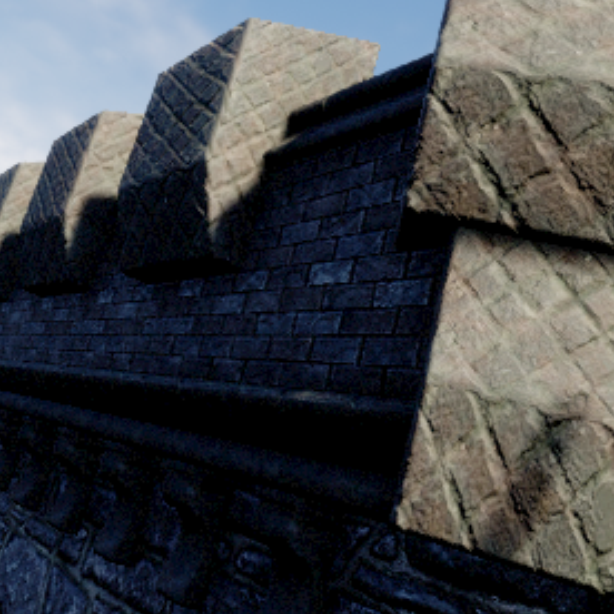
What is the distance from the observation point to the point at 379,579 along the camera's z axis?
151 inches

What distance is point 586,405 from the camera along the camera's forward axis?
10.3 feet

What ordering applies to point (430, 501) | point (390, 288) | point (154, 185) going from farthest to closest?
point (154, 185) → point (390, 288) → point (430, 501)

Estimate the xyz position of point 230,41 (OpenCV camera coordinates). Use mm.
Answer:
(-582, -1966, 5091)

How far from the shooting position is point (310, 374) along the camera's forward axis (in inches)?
156

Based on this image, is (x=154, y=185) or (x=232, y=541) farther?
(x=154, y=185)

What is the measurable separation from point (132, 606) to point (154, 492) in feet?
2.64

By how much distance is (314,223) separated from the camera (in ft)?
14.5

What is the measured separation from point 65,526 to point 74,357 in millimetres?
1475

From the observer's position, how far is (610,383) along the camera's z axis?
3.15m

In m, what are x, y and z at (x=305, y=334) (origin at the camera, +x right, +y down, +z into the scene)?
(-0.04, 0.14, 4.12)

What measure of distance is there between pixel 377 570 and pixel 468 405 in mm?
1193

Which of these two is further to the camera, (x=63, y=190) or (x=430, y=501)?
(x=63, y=190)

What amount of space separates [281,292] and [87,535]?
312cm

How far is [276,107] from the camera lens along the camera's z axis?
16.8 ft

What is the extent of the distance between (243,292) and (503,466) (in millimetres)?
2116

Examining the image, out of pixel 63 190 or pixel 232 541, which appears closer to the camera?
pixel 232 541

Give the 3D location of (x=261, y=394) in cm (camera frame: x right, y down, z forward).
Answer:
(-29, 48, 411)

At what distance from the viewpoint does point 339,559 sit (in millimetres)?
4043

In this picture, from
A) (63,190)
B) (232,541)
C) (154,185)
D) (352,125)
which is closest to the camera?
(352,125)

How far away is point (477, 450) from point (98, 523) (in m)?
3.93

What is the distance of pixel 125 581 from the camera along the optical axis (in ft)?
17.7

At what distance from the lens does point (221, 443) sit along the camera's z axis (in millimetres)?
4488
